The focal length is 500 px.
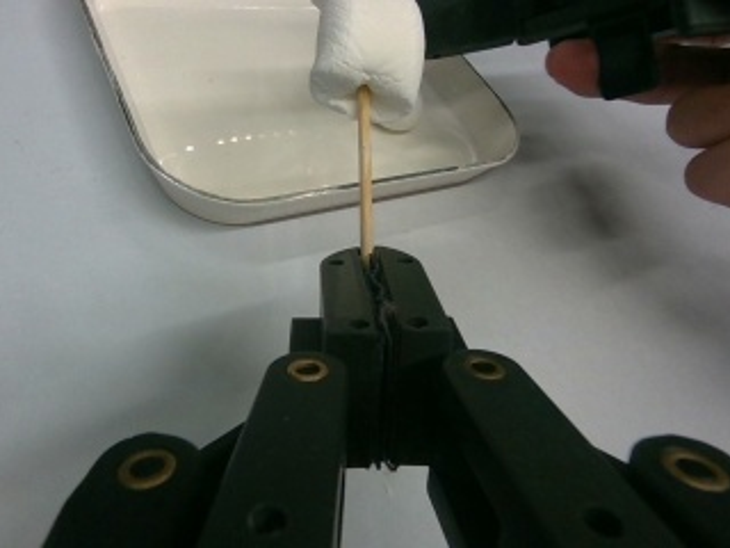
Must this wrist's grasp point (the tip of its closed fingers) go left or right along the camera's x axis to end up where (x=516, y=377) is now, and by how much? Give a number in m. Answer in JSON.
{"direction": "right", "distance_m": 0.023}

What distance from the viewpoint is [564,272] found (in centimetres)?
19.9

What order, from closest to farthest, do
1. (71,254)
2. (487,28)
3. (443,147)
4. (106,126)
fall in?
1. (71,254)
2. (106,126)
3. (487,28)
4. (443,147)

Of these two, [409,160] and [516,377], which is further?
[409,160]

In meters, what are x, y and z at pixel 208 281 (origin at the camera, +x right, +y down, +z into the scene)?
(-0.046, 0.002, 0.142)

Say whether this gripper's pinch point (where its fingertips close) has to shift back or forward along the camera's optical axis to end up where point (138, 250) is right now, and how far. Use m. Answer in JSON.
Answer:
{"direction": "forward", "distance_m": 0.025}

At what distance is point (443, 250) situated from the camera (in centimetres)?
18.3

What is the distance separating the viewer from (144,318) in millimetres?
129

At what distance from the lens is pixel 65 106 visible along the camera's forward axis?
0.518 ft

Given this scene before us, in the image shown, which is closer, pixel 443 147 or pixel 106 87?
pixel 106 87

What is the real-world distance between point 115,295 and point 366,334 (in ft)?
0.278

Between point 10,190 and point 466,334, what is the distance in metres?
0.146

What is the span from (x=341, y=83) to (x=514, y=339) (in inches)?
3.94

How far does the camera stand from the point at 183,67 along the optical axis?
186mm

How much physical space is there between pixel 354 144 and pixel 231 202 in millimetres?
73

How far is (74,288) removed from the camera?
12.6 cm

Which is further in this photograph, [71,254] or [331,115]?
[331,115]

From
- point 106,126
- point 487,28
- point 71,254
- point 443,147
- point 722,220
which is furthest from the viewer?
point 722,220

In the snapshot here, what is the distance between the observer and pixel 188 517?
5.1 cm

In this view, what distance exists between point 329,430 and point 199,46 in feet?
0.611

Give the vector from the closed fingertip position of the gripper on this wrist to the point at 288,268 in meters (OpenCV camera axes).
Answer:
(-0.023, -0.009, 0.040)

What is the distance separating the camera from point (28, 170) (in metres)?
0.140

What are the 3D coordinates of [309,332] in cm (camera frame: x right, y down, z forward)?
(-1.0, 1.1, 8.9)

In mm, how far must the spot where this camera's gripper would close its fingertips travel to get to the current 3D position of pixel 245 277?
49

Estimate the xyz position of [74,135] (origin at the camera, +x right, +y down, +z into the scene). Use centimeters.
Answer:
(-9.5, -4.5, 15.3)

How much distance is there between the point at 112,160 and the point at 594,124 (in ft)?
0.787

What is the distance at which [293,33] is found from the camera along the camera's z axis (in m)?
0.223
